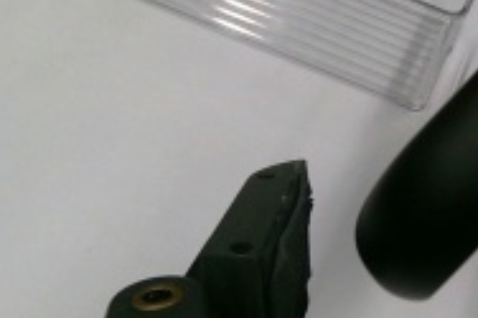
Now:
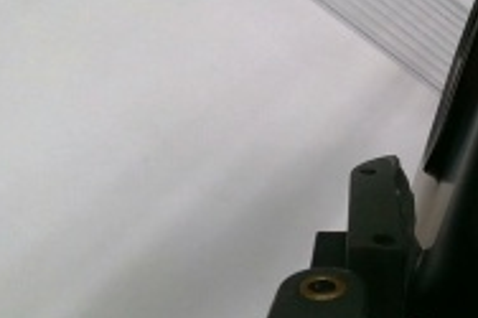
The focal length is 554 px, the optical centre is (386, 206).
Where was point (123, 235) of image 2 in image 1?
out of view
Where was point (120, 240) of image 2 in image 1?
out of view
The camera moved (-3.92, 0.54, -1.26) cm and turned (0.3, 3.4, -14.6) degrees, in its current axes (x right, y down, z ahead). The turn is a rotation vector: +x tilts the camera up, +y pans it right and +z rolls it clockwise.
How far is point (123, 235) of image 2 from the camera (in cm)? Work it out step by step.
In image 1: out of view, so can't triangulate
Estimated depth ≈ 23.4 cm
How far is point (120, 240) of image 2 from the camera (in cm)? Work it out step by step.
In image 1: out of view, so can't triangulate
Estimated depth ≈ 23.2 cm
